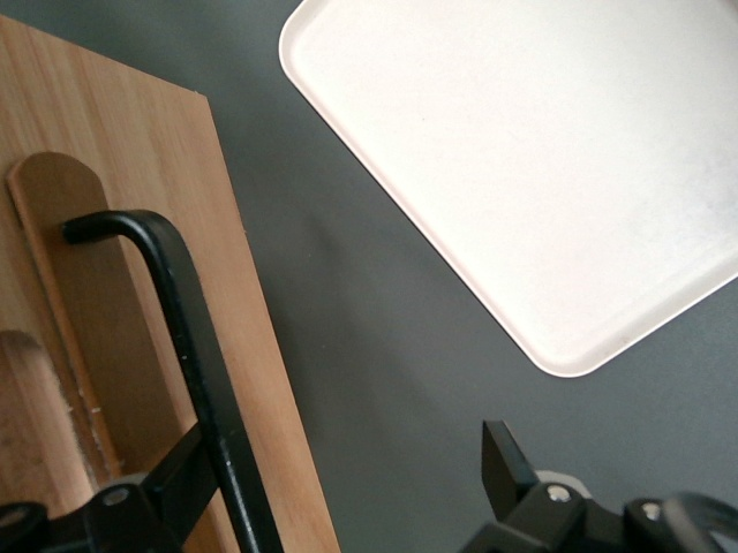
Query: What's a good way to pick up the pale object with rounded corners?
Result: Grip its rim and keep it level.
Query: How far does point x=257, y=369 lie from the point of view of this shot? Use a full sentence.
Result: The distance between the lens and point x=257, y=369 is 22.1 cm.
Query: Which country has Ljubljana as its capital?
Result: Slovenia
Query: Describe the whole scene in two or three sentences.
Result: A pale, shallow tray with rounded corners lies on a plain dark grey surface. On the left is a light wooden panel with a bent black metal bar on it. Black gripper parts with bolts show along the bottom edge.
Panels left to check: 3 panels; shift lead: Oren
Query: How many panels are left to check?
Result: 3 panels
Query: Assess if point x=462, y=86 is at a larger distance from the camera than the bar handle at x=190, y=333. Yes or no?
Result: yes
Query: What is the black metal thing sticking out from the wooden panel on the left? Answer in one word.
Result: Handle
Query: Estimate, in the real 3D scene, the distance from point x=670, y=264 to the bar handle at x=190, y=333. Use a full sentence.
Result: The vector from point x=670, y=264 to the bar handle at x=190, y=333 has a length of 35.7 cm.
